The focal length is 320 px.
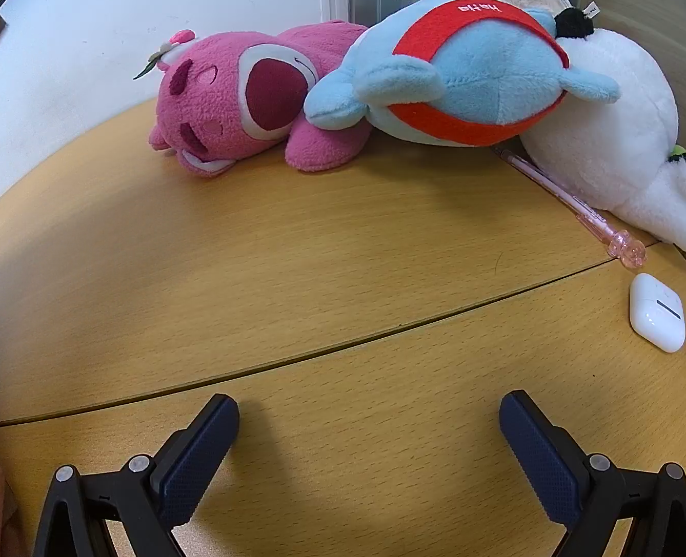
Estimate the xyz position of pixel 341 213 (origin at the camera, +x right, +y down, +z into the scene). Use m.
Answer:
(-0.001, -0.035, 0.173)

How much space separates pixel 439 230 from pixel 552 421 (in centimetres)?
10.9

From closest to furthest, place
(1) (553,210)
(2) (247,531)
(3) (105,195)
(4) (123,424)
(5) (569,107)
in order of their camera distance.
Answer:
1. (2) (247,531)
2. (4) (123,424)
3. (5) (569,107)
4. (1) (553,210)
5. (3) (105,195)

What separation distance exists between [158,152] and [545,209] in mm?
337

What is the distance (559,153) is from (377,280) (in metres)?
0.151

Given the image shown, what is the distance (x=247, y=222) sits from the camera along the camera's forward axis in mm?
175

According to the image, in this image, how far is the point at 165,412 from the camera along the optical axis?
0.107 meters

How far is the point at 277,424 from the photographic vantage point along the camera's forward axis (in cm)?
10.5

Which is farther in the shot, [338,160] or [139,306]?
[338,160]

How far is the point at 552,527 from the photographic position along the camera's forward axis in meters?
0.069

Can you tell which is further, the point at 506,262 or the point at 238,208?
the point at 238,208

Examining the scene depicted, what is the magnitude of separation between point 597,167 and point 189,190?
273mm

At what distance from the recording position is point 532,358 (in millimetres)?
114

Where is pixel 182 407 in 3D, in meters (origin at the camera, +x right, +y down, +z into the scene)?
(-0.065, 0.049, 0.109)

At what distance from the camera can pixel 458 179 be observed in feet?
0.629

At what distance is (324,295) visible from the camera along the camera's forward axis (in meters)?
0.139

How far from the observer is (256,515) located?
0.276ft

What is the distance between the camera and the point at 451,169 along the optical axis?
0.199 metres

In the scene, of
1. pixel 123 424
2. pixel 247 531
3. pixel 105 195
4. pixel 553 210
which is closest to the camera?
pixel 247 531

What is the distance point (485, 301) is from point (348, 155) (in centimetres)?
12.7

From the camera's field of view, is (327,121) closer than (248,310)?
No

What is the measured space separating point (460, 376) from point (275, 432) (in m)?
0.072

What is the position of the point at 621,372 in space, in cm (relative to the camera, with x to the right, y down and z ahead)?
(13.0, 4.1, 10.3)
